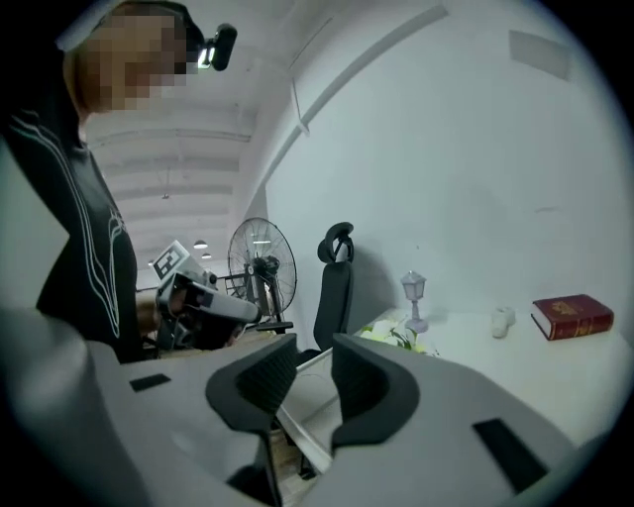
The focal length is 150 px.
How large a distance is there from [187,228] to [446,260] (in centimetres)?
533.7

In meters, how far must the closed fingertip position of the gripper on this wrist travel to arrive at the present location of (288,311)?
1.589

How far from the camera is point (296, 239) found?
49.56 inches

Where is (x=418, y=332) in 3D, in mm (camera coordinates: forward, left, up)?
(366, -302, -227)

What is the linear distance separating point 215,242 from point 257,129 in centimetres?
344.4

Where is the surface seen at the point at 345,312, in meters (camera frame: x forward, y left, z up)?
(0.432, -0.085, -0.171)

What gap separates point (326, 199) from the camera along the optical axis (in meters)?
0.902

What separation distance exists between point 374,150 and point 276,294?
3.852 feet

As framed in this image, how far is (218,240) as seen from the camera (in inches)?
160.12

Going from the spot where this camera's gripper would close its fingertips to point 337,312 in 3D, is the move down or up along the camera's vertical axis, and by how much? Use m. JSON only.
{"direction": "down", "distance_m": 0.137}

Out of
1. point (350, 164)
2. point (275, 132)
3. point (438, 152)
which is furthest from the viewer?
point (275, 132)

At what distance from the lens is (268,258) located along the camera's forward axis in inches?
44.66

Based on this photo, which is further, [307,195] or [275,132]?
[275,132]

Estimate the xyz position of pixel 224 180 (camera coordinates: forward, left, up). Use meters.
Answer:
(3.188, 2.343, 1.911)

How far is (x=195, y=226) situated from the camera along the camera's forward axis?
3657 millimetres

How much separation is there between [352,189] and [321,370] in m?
0.771

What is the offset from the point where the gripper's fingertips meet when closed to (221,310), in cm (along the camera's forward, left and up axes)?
(5.9, 11.5, -1.7)

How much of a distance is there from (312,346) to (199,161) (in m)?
3.947

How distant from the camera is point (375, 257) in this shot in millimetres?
667

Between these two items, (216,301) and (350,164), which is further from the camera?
(350,164)

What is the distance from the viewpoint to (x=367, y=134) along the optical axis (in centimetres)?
60.0

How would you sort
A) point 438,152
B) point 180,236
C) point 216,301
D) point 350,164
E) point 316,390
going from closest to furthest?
point 216,301 < point 316,390 < point 438,152 < point 350,164 < point 180,236

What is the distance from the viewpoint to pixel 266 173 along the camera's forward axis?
159.9 centimetres

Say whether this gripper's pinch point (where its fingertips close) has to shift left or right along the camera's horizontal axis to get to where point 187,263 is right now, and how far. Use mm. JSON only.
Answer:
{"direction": "left", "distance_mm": 183}

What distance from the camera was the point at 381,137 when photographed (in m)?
0.544

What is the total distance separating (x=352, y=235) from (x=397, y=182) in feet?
1.106

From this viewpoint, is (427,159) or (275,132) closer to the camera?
(427,159)
